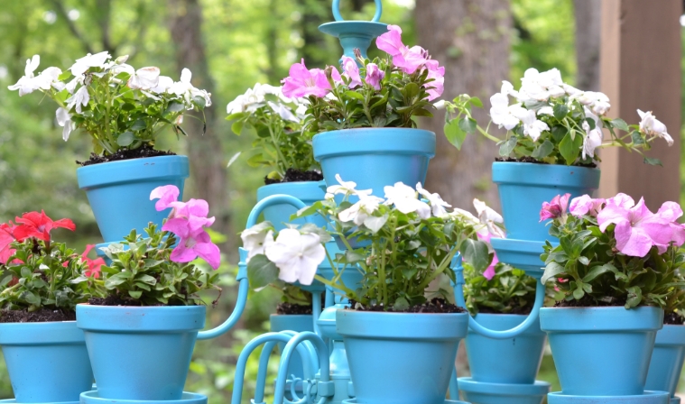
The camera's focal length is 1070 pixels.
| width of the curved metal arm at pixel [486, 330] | 83 millimetres |
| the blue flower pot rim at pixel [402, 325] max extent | 105 millimetres |
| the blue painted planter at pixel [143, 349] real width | 89 millimetres |
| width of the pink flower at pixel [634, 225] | 63 millimetres |
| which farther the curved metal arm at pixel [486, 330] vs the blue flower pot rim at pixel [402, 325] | The curved metal arm |
